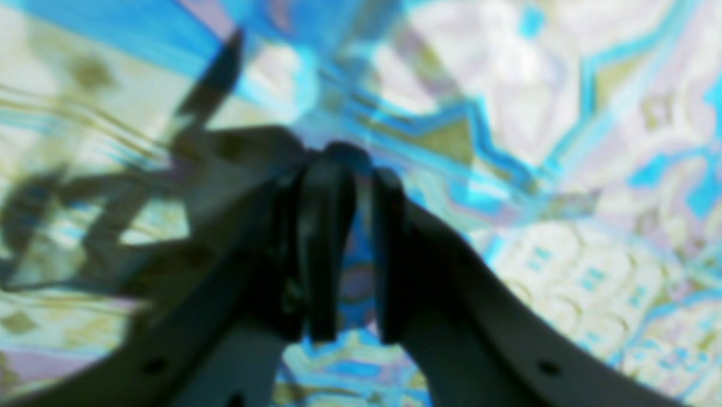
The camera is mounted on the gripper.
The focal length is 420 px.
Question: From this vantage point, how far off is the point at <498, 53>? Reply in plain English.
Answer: About 11.1 cm from the camera.

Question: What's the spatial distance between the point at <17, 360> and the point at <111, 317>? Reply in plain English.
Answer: That's roughly 3.0 cm.

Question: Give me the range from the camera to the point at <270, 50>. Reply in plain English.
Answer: I'd estimate 9.5 cm.

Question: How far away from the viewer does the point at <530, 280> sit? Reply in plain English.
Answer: Roughly 15.6 cm from the viewpoint.

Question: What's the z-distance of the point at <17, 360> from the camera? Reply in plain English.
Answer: The camera is 11.4 cm from the point at <17, 360>.

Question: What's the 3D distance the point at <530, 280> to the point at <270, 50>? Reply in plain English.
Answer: roughly 12.1 cm

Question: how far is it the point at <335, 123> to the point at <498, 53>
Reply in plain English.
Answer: I get 4.6 cm.

